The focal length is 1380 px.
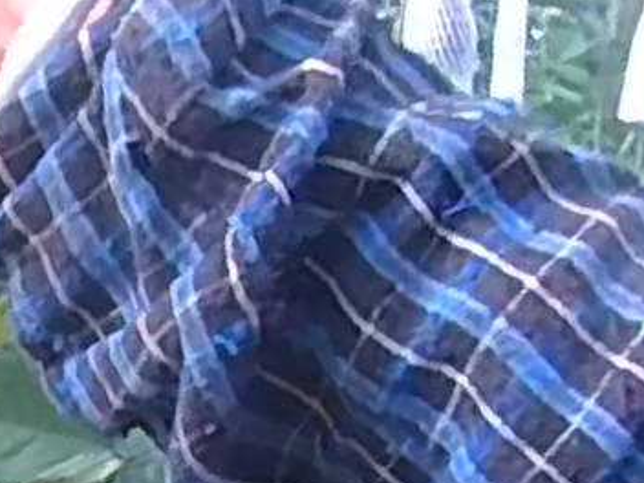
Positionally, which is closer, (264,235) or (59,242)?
(264,235)

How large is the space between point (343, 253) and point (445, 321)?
0.90 inches

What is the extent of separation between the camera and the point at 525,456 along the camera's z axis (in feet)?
0.722

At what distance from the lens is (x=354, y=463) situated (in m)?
0.252

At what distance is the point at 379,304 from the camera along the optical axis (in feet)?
0.763

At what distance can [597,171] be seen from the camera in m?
0.247

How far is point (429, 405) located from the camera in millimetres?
233

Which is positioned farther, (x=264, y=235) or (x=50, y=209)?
(x=50, y=209)

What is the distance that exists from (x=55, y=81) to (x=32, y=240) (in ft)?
0.094

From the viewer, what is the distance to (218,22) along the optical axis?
232mm

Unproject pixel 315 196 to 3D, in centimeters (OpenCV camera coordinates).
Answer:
(-0.1, -0.8, 23.5)

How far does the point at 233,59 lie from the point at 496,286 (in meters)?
0.059

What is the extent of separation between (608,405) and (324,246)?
57 mm

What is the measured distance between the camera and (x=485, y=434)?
22.3cm

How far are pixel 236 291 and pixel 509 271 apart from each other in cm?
4.5

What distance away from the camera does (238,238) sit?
0.221 metres

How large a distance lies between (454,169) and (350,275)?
0.025m

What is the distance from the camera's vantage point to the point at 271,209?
22.1cm

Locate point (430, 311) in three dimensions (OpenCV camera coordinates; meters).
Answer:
(0.018, 0.012, 0.230)

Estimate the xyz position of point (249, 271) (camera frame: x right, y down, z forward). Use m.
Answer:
(-0.012, 0.005, 0.221)
